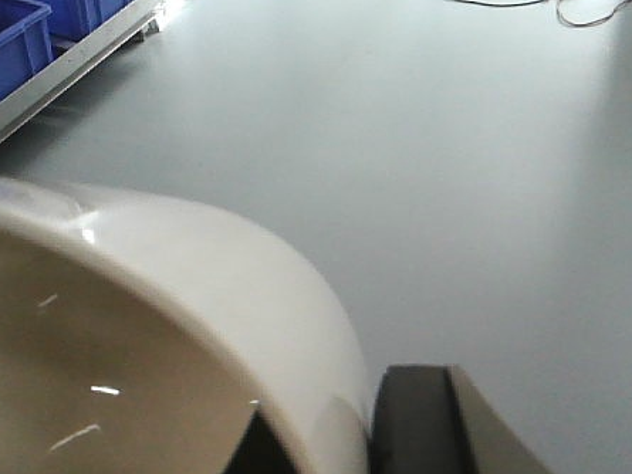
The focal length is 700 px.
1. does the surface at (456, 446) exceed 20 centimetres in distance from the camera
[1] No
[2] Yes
[1]
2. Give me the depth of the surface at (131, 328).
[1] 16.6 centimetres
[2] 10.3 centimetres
[1]
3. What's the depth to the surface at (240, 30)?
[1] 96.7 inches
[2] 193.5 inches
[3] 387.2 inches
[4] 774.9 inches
[1]
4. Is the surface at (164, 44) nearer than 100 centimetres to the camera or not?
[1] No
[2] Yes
[1]
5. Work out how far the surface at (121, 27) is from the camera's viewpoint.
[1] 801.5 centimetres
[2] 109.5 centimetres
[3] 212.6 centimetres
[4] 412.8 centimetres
[3]
